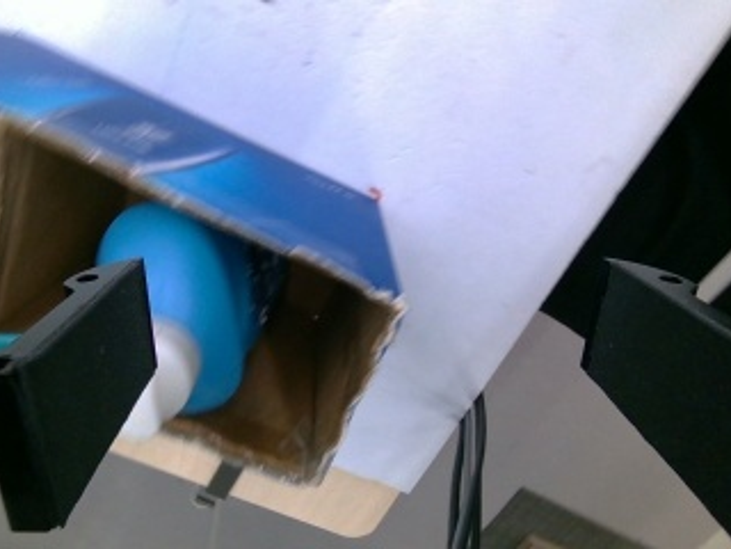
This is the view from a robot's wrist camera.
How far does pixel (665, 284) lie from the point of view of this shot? about 4 inches
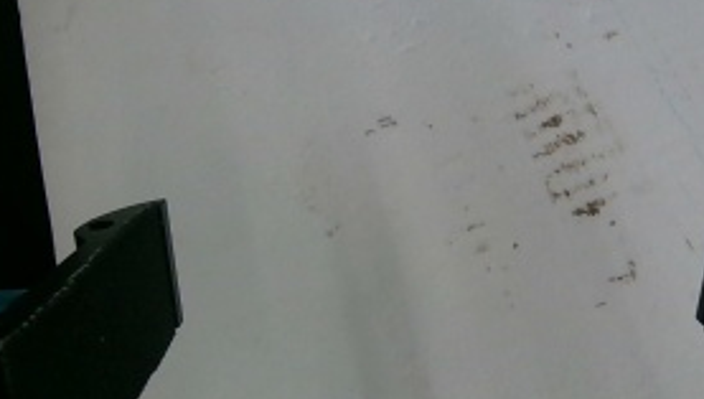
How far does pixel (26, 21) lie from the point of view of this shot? about 11 inches
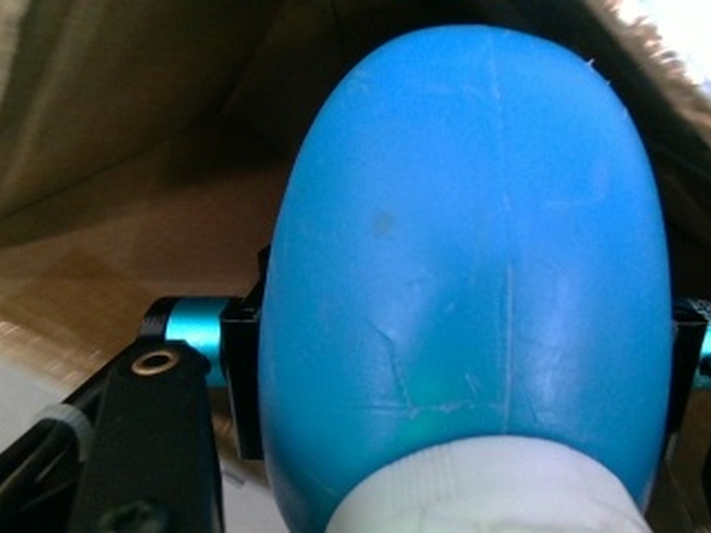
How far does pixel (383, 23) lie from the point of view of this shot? about 8 inches
